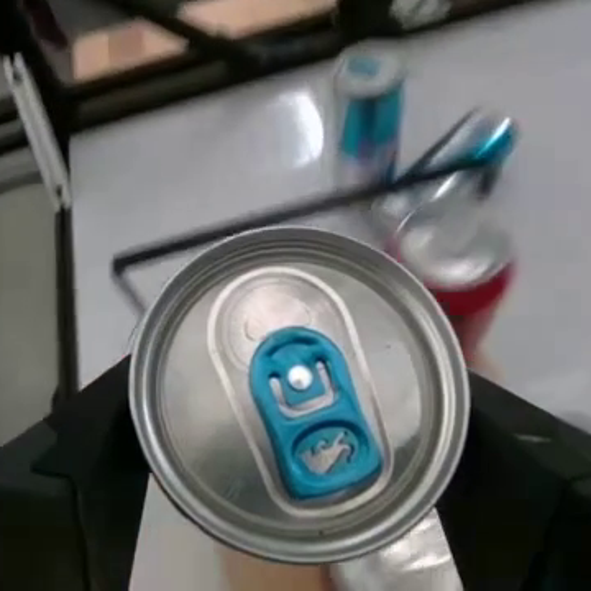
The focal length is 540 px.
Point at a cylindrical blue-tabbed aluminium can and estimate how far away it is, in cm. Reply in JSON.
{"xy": [368, 71], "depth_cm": 38.2}
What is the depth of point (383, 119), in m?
0.39
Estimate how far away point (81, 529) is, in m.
0.06
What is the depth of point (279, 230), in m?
0.09
